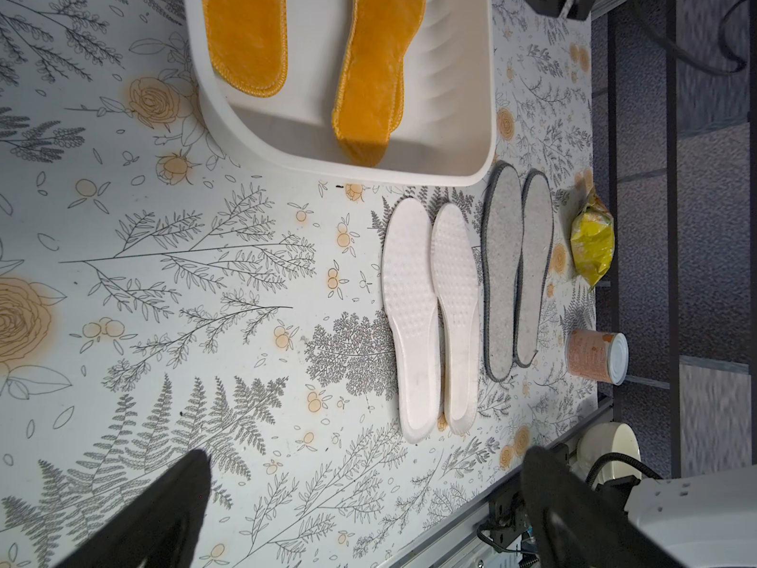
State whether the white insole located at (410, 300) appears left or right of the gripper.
Right, I think.
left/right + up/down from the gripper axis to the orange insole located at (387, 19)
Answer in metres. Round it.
It's 0.02m right and 0.15m up in the gripper's frame.
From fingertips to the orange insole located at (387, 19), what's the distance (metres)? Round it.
Around 0.33m, I'd say.
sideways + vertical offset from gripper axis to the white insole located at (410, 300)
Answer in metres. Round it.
Aligning the claw with the white insole located at (410, 300) in the gripper's frame takes 0.05m right and 0.07m down.
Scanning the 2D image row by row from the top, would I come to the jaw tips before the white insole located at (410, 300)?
No.
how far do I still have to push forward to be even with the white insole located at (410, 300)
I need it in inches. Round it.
It's 8in.
